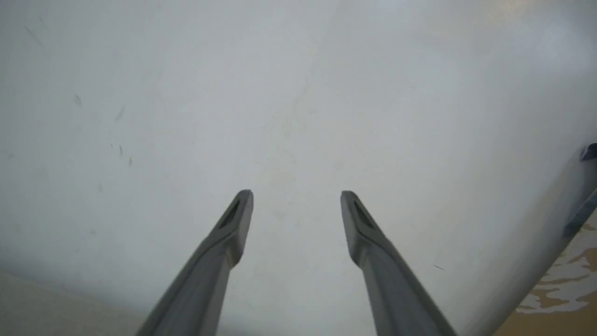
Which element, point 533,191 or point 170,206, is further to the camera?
point 533,191

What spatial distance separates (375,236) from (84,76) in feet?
1.49

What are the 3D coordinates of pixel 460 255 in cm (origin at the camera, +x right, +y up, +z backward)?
(36.4, -19.5, -50.0)

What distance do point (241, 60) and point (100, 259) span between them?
0.43m

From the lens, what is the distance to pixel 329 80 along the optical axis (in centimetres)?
37.6

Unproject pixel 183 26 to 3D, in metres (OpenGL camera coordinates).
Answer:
(-0.166, 0.209, -0.333)

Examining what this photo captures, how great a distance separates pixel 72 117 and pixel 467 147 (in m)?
0.68

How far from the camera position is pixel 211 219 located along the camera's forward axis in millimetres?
415

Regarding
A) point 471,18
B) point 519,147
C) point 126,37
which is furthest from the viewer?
point 519,147

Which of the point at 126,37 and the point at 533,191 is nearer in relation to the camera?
the point at 126,37

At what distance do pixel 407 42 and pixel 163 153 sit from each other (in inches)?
17.39

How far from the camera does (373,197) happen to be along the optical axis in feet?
1.45

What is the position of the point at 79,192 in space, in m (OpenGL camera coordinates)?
(-0.363, -0.040, -0.375)

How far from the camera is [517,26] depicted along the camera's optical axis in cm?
38.9

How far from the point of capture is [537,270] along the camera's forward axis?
0.55 metres

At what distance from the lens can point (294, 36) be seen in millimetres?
353

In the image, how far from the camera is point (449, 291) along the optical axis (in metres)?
0.52

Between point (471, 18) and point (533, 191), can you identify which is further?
point (533, 191)

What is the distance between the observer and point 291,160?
1.324 ft

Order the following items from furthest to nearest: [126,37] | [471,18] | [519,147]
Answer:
[519,147] > [471,18] > [126,37]

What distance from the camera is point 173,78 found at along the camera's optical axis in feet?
1.14

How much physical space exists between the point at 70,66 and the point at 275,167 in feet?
1.13

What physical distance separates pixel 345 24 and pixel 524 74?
35.8 centimetres
